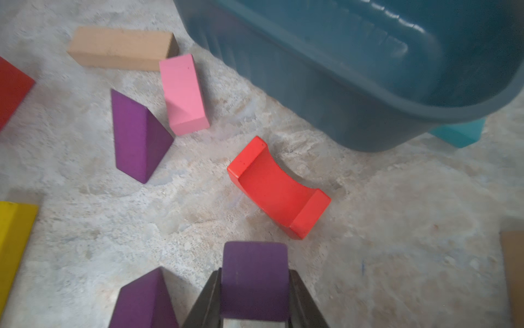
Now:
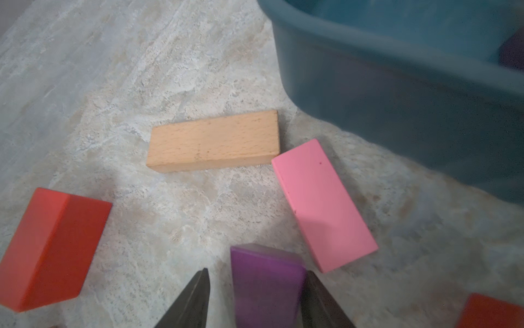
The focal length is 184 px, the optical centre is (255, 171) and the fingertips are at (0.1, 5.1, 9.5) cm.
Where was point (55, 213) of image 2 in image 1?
out of view
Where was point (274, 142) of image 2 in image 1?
[163, 52]
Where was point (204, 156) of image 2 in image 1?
[112, 52]
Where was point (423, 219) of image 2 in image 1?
[246, 116]
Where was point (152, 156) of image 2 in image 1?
[73, 46]
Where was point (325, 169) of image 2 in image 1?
[190, 72]
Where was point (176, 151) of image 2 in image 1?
[92, 46]
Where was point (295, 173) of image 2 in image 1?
[171, 72]
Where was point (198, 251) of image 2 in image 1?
[99, 119]
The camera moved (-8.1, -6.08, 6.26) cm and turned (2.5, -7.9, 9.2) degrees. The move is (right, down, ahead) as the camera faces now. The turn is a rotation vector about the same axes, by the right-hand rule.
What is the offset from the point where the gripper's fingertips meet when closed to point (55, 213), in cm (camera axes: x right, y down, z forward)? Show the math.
Match in image 1: out of view, so can't triangulate
Depth by eye ≈ 10.9 cm
Right of the camera ≈ -11.9 cm
Down from the camera ≈ 2.3 cm
Offset = (right, down, depth) - fingertips = (-11.9, 2.3, 10.9) - (0.1, 5.1, 9.5) = (-12.0, -2.8, 1.4) cm
Would the fingertips close on that exact spot? no
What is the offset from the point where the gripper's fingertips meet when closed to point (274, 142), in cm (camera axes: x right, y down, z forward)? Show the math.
Match in image 1: (163, 52)
Lens distortion: small
Without the rotation = (163, 52) rotated by (-2.5, 7.9, -9.2) degrees = (179, 83)
Disparity in x = 179 - 274 = -95 px
Pixels from centre = 179 - 255 = -76 px
Depth = (focal length · move right - pixels from centre · move ahead) / disparity = (184 · (-8.1) - (-76) · 6.26) / (-95) = (-1490.4 - (-475.76)) / (-95) = -1014.64 / (-95) = 10.7 cm
Right of the camera ≈ 1.1 cm
Down from the camera ≈ -1.5 cm
Offset = (right, down, depth) - fingertips = (1.1, -1.5, 10.7) - (0.1, 5.1, 9.5) = (1.0, -6.6, 1.2) cm
Would the fingertips close on that exact spot? no
